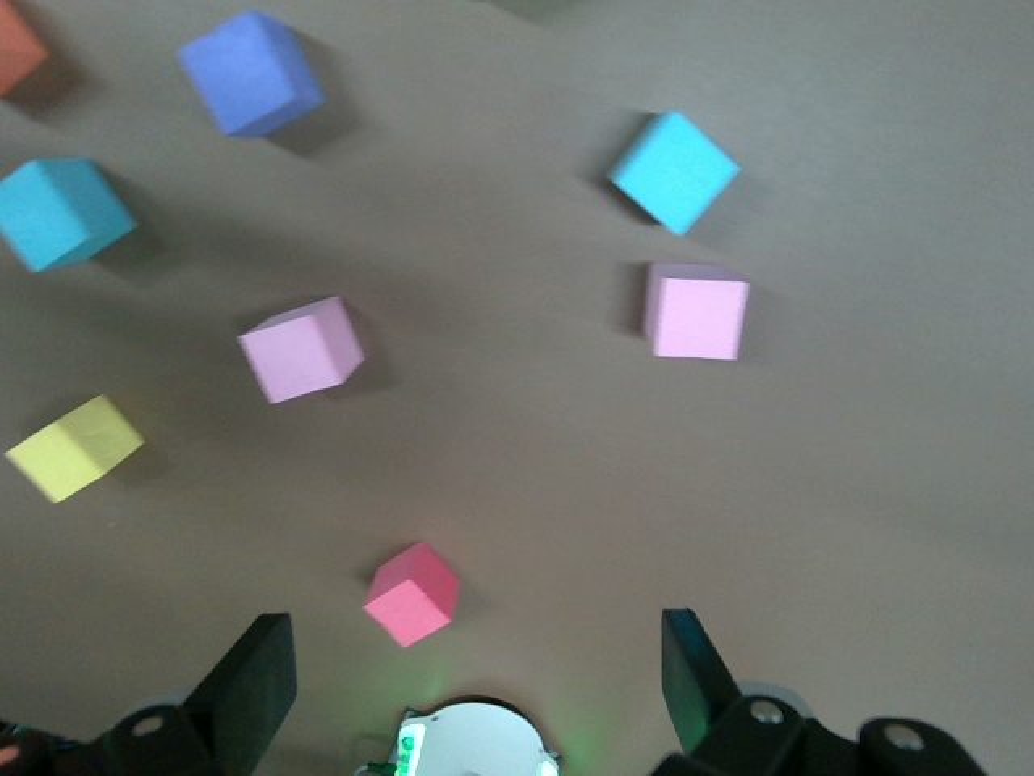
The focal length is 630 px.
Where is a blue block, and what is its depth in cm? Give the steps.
Pixel: (672, 170)
Endpoints: (637, 140), (710, 203)
Span in pixels = sqrt((710 - 637)^2 + (203 - 140)^2) = 96 px
Real span ≈ 6.7 cm
Distance from the camera = focal length * real span / span in pixels = 630 * 6.7 / 96 = 44.0 cm
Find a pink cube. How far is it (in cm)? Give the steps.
Pixel: (414, 590)
Endpoints: (384, 626), (445, 564)
Span in pixels = sqrt((445 - 384)^2 + (626 - 564)^2) = 87 px
Real span ≈ 8.0 cm
Distance from the camera = focal length * real span / span in pixels = 630 * 8.0 / 87 = 57.9 cm
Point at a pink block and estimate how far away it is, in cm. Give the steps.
Pixel: (302, 351)
Endpoints: (255, 371), (352, 332)
Span in pixels = sqrt((352 - 255)^2 + (371 - 332)^2) = 105 px
Real span ≈ 8.4 cm
Distance from the camera = focal length * real span / span in pixels = 630 * 8.4 / 105 = 50.4 cm
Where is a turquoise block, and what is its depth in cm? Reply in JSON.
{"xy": [62, 214], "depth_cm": 45.7}
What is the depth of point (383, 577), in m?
0.60
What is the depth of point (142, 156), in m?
0.50
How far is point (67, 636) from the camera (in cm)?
69.8
